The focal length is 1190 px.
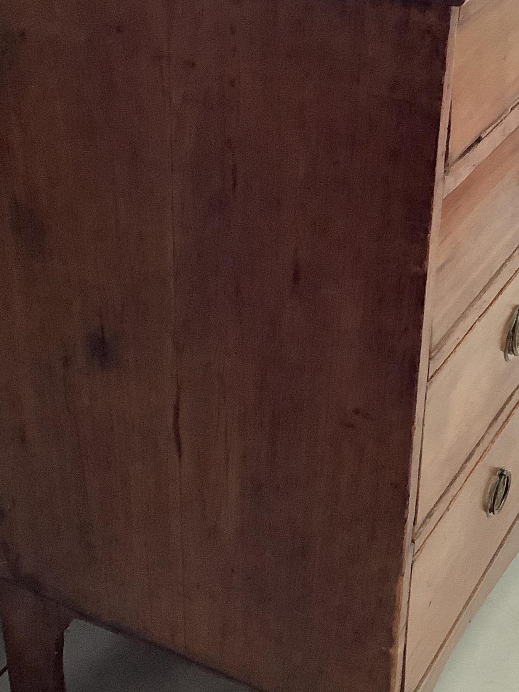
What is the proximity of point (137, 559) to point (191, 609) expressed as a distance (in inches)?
3.0

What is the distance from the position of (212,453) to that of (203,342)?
121mm

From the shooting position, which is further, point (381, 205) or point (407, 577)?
point (407, 577)

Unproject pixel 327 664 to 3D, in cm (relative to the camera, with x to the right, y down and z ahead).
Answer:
(6, 30, 114)

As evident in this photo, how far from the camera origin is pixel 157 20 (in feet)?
2.94

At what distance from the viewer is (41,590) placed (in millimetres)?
1328

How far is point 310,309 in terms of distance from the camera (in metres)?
0.96

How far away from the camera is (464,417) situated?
3.63ft

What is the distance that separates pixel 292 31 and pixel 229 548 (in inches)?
20.4

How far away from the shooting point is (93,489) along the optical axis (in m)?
1.21

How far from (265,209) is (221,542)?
368 mm

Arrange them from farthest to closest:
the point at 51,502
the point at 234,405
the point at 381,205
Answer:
the point at 51,502, the point at 234,405, the point at 381,205

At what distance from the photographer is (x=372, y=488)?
102 cm

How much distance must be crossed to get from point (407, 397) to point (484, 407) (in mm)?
227

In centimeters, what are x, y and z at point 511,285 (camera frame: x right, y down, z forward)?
(24, -6, 113)

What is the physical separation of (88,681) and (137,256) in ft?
2.35

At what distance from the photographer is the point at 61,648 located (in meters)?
1.40

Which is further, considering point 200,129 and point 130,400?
point 130,400

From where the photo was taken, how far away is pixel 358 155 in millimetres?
868

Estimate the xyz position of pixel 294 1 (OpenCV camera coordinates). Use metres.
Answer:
(0.02, -0.24, 0.83)

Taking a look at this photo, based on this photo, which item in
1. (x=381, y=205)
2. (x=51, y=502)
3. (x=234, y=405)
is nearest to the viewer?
(x=381, y=205)

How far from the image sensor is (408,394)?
95 centimetres

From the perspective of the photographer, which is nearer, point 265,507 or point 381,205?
point 381,205
